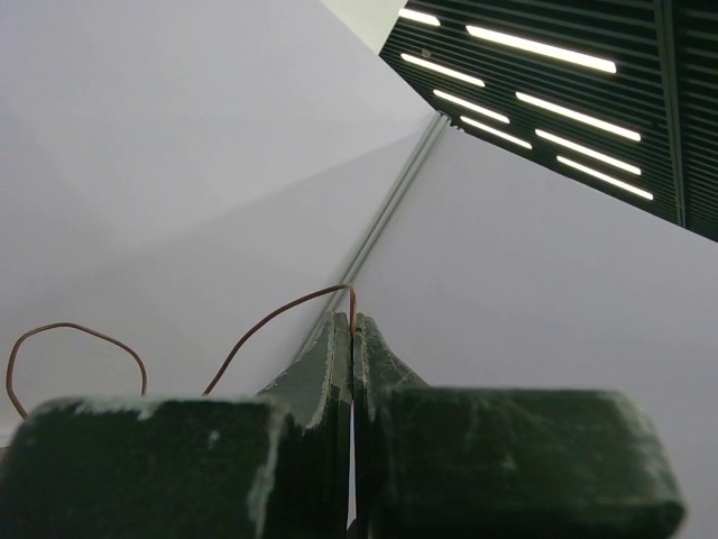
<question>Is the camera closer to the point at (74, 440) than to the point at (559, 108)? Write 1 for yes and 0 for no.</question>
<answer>1</answer>
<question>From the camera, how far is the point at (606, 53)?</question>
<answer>285.4 centimeters.</answer>
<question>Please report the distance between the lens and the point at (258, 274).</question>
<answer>99.0 centimeters.</answer>
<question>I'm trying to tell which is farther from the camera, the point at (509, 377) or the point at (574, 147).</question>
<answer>The point at (574, 147).</answer>
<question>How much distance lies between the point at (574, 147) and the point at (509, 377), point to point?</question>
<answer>405.7 centimeters.</answer>
